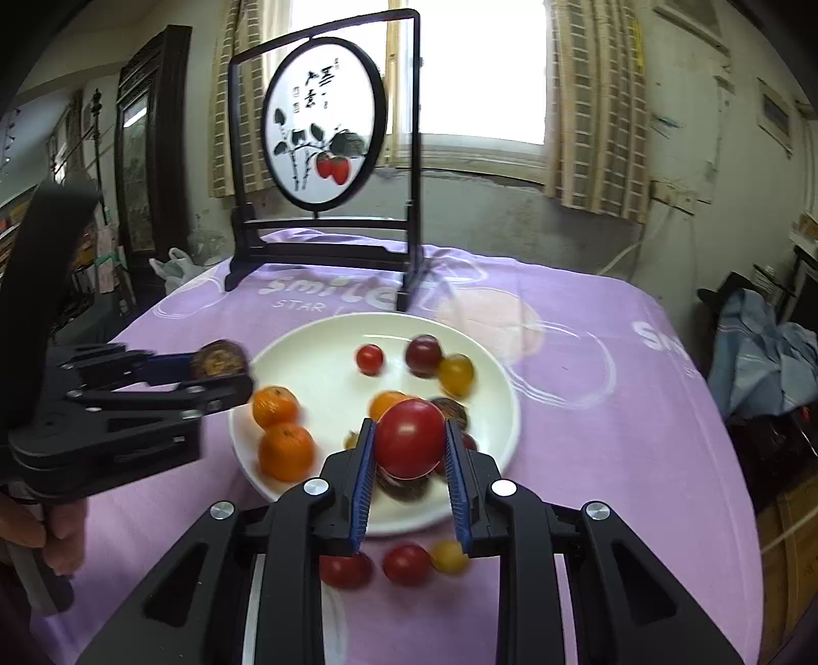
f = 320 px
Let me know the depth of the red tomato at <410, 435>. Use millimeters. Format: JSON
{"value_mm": 106}
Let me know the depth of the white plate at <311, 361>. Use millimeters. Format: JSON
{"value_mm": 332}
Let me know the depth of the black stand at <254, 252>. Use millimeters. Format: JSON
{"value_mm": 542}
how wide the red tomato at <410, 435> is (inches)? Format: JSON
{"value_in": 1.0}
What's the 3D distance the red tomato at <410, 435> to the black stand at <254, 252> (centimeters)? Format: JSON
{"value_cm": 57.5}
